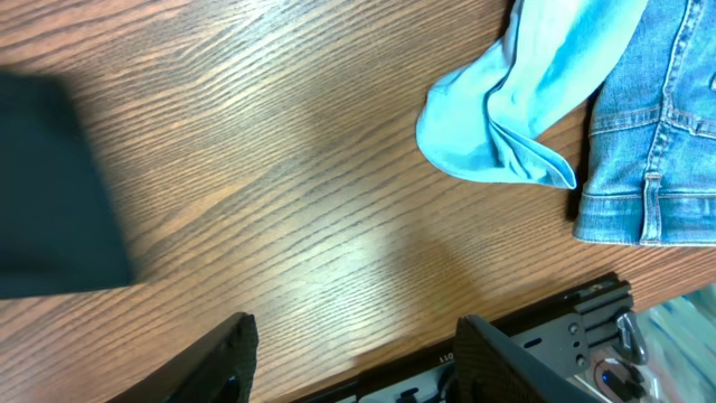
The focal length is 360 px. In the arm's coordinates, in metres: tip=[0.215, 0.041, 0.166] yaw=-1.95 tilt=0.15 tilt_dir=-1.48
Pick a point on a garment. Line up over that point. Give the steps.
Garment: at (63, 256)
Where the gripper would land: (322, 162)
Error right in the image ~ -0.190 m
Error up in the image ~ -0.066 m
Image right, in the arm's axes = (cos(yaw), sin(yaw)) = (cos(-1.95), sin(-1.95)) = (-0.370, -0.929)
Image up, in the arm's axes = (-sin(yaw), cos(yaw)) = (0.929, -0.370)
Move = error right * image right + error up * image up = -0.190 * (-0.370, -0.929) + (-0.066) * (0.929, -0.370) = (0.009, 0.201) m
New position = tip + move = (0.215, 0.041) + (0.009, 0.201) = (0.224, 0.242) m
Length of the move = sqrt(0.009**2 + 0.201**2) = 0.201 m
Lined up to begin with (within 0.02 m)? 0.201 >= 0.02, so no
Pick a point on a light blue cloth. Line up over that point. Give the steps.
Light blue cloth: at (498, 101)
Where the gripper would land: (322, 162)
Error right in the image ~ 0.116 m
Error up in the image ~ 0.044 m
Image right, in the arm's axes = (cos(yaw), sin(yaw)) = (cos(-1.95), sin(-1.95)) = (-0.370, -0.929)
Image up, in the arm's axes = (-sin(yaw), cos(yaw)) = (0.929, -0.370)
Move = error right * image right + error up * image up = 0.116 * (-0.370, -0.929) + 0.044 * (0.929, -0.370) = (-0.002, -0.124) m
New position = tip + move = (0.215, 0.041) + (-0.002, -0.124) = (0.213, -0.083) m
Length of the move = sqrt((-0.002)**2 + (-0.124)**2) = 0.124 m
Lined up to begin with (within 0.02 m)? 0.124 >= 0.02, so no
